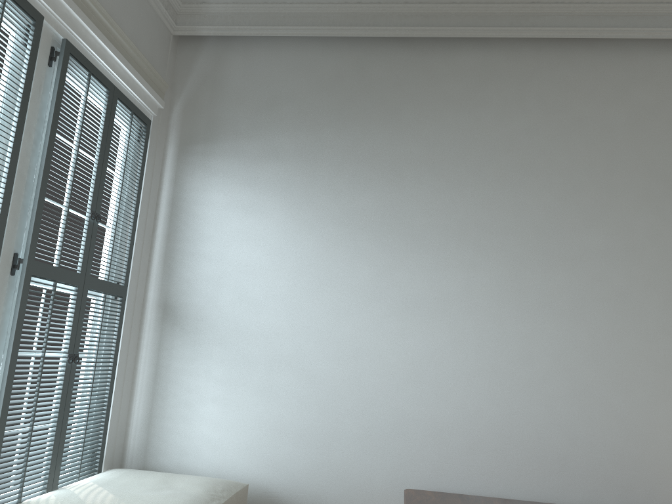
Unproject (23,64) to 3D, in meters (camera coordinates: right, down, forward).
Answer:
(-1.21, -0.73, 2.26)

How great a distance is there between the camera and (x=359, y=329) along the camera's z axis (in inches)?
127

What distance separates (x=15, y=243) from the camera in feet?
7.65

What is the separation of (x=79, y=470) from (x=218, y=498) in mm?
720

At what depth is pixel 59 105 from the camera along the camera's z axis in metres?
2.47

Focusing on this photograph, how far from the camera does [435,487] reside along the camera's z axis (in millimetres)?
3015

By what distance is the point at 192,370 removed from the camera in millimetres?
3276

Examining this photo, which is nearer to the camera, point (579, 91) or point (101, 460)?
point (101, 460)

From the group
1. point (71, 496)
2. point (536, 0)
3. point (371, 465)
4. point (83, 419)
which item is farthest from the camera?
point (536, 0)

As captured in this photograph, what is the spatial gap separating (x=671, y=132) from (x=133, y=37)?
299cm

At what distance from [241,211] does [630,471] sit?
249 centimetres

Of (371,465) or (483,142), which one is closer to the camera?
(371,465)

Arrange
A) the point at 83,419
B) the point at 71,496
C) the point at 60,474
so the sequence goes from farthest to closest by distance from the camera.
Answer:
the point at 83,419
the point at 60,474
the point at 71,496

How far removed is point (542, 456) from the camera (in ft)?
9.80

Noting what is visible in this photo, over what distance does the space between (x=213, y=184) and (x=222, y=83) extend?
0.66 m

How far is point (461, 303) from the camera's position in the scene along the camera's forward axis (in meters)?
3.18

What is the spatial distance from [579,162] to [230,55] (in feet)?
7.13

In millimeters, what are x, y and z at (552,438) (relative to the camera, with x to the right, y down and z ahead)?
(1114, 958, 2997)

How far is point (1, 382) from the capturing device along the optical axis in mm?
2309

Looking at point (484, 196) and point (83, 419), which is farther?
point (484, 196)

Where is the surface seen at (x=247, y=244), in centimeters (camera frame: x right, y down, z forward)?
(-52, -4, 338)

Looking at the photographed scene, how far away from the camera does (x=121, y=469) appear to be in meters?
2.94

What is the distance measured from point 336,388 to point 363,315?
0.42m
